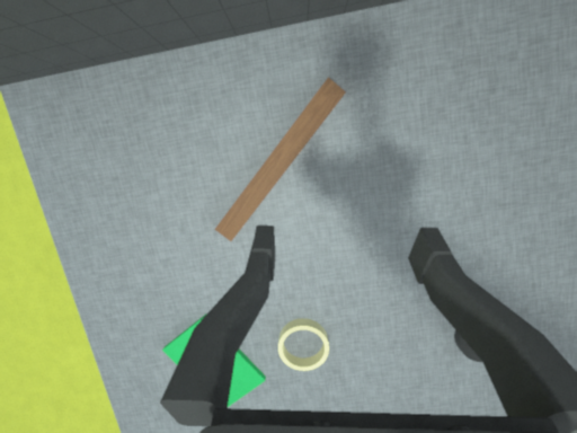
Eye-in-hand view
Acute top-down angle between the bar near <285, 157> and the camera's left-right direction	52°
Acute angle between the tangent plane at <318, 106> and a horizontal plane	0°
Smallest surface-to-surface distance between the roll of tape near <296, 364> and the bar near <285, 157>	19 cm
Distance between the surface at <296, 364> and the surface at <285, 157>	37 cm
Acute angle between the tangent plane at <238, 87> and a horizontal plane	0°
